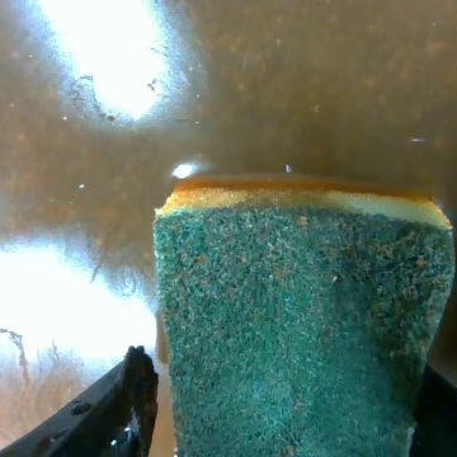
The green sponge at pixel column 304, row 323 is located 2.5 centimetres from the end effector's fingertips.
